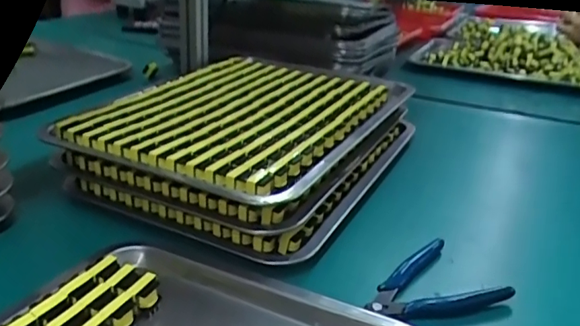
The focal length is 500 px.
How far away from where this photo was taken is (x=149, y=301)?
1.180ft

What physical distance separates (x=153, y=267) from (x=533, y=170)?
27.59 inches

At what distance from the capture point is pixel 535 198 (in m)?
0.92

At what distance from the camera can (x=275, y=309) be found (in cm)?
36.6

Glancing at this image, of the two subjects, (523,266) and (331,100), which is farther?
(523,266)

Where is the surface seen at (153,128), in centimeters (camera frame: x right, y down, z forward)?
(-13.7, -3.4, 50.3)

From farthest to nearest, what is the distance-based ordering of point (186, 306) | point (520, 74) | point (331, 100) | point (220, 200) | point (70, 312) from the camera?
point (520, 74) > point (331, 100) > point (220, 200) > point (186, 306) > point (70, 312)

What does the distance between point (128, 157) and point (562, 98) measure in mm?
769

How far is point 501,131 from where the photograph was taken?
77.4cm

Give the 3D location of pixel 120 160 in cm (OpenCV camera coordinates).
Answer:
(-15.3, -0.2, 45.0)

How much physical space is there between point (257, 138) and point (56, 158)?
0.655ft

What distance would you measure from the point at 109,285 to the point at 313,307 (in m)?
0.15

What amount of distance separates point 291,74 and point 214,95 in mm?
121

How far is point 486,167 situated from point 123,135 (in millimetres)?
600

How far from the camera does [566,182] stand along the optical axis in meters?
0.90

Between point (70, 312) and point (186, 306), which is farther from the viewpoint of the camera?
point (186, 306)

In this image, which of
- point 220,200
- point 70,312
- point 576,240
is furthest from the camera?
point 576,240

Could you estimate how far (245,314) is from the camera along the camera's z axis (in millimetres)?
364

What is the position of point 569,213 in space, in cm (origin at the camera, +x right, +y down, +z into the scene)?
(53.7, 9.6, 96.4)

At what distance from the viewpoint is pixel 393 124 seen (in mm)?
648

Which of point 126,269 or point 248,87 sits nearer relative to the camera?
point 126,269

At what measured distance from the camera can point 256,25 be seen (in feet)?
2.87

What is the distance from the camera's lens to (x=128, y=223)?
46.9 cm
